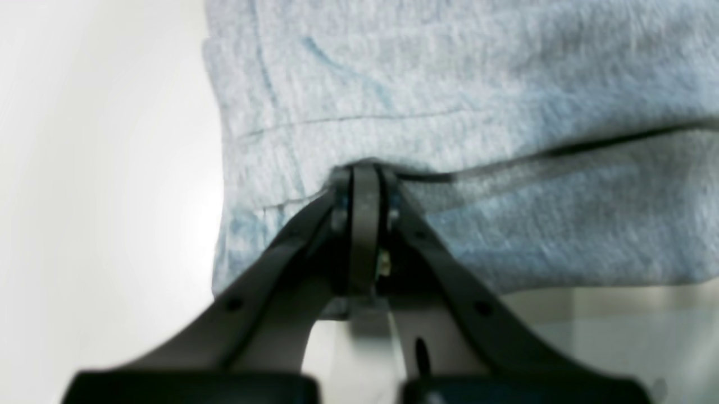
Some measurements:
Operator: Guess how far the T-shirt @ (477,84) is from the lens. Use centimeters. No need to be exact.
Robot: 13 centimeters.
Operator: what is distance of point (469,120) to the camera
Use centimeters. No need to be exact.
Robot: 12 centimeters.
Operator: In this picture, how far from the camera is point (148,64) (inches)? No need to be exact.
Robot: 5 inches.
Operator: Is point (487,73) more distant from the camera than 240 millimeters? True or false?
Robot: False.
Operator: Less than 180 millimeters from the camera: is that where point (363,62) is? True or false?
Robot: True.
